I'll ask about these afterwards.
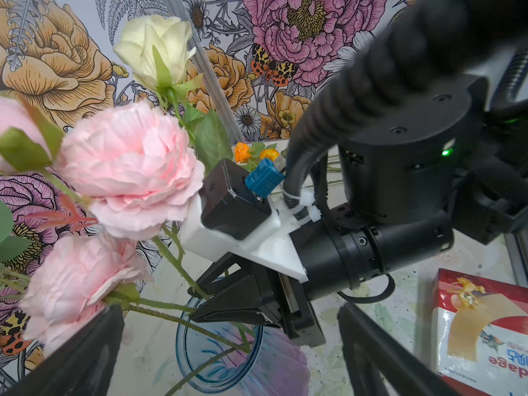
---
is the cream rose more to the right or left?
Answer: left
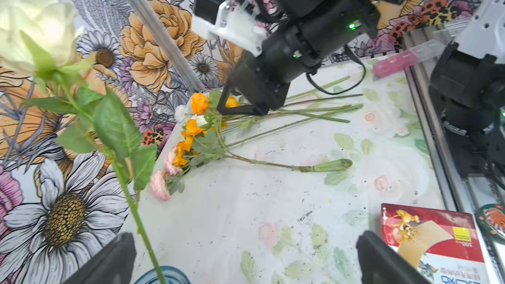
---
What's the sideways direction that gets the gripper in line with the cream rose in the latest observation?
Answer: left
